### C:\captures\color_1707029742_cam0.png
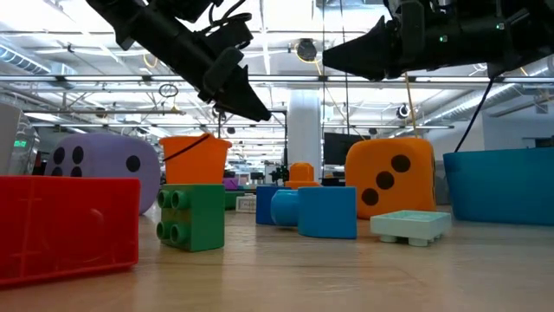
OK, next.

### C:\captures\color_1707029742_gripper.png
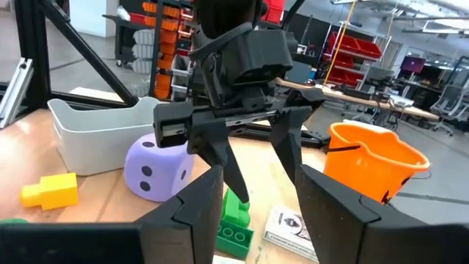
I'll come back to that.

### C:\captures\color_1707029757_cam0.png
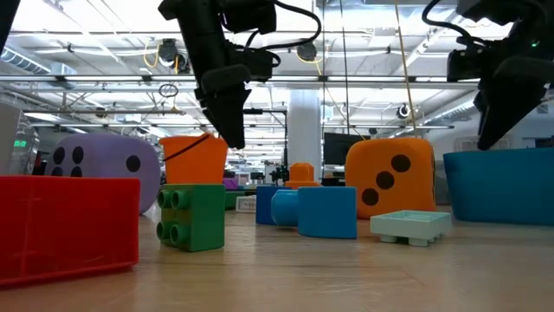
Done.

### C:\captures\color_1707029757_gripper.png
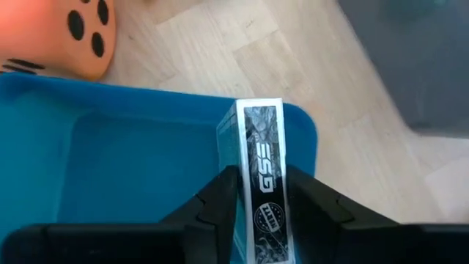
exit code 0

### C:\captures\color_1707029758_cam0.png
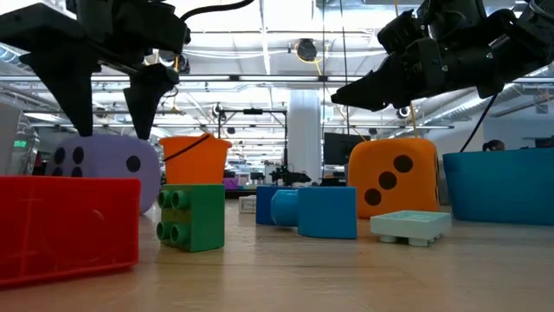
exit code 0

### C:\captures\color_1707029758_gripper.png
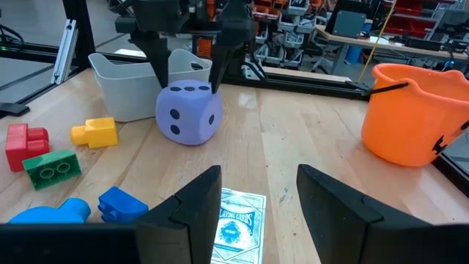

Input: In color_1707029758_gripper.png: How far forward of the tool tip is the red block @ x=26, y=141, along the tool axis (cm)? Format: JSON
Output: {"answer_cm": 16.9}
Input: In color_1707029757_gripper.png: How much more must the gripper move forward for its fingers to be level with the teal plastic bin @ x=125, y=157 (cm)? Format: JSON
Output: {"answer_cm": 7.6}
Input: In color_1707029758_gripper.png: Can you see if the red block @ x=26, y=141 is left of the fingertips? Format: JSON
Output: {"answer": true}
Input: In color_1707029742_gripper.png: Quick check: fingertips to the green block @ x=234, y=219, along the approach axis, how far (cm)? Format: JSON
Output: {"answer_cm": 16.2}
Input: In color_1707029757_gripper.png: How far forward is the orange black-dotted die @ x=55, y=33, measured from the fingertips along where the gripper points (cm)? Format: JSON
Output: {"answer_cm": 4.4}
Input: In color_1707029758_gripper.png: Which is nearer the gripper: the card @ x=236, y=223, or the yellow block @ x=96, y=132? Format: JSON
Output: {"answer": "card"}
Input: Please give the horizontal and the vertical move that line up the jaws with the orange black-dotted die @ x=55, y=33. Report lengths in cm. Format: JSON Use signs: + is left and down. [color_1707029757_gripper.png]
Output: {"left_cm": 10.9, "down_cm": -6.2}
